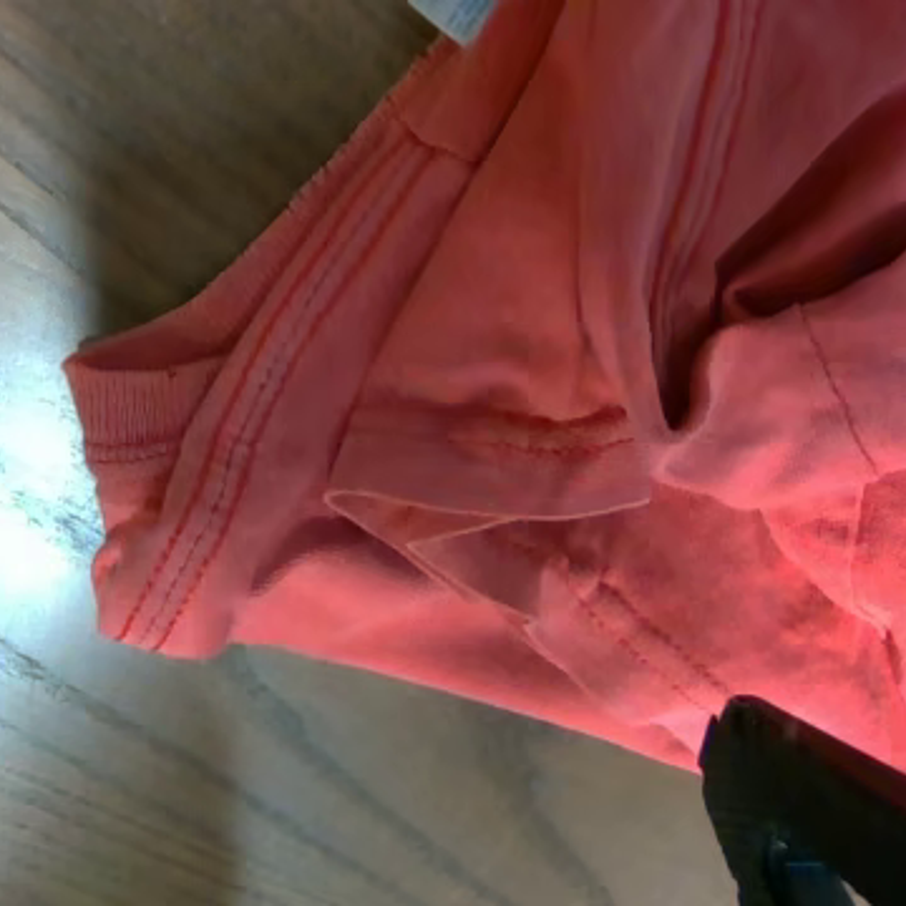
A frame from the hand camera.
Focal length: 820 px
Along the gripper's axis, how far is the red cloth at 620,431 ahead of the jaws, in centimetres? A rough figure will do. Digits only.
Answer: 6
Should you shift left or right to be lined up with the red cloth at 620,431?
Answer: right
